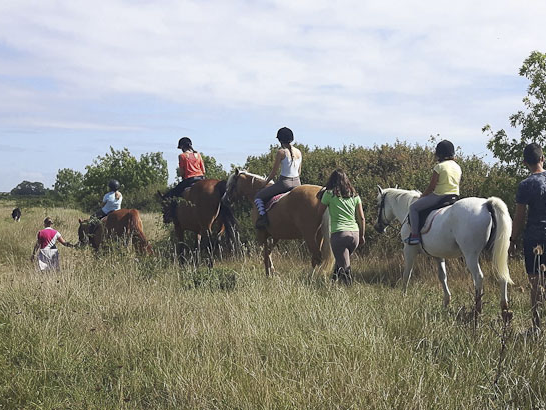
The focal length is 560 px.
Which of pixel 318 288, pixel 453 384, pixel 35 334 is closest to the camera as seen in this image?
pixel 453 384

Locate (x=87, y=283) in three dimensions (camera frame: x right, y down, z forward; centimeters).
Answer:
(-283, 119, 851)

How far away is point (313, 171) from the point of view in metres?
15.5

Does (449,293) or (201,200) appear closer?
(449,293)

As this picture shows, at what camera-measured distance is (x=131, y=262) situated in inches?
387

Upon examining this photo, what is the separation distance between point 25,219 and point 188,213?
20847 mm

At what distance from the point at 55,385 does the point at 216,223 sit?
8.75 metres

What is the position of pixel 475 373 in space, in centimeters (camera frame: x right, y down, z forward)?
(161, 134, 447)

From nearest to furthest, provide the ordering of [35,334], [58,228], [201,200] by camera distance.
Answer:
[35,334]
[201,200]
[58,228]

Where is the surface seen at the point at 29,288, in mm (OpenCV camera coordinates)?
(-3578, 1224, 8192)

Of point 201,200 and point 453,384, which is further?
point 201,200

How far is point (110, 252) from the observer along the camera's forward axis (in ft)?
33.4

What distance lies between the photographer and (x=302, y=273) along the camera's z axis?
10.4 m

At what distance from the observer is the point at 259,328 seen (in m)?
5.79

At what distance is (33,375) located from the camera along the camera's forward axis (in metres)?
5.31

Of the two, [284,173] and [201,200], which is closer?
[284,173]

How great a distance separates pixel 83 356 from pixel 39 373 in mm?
444

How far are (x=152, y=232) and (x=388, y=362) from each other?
1652 centimetres

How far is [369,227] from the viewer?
12.9m

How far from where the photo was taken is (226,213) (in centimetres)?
1247

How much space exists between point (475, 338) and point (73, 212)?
34.8 meters

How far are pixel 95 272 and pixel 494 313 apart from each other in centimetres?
628

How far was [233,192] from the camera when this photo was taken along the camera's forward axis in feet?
38.8
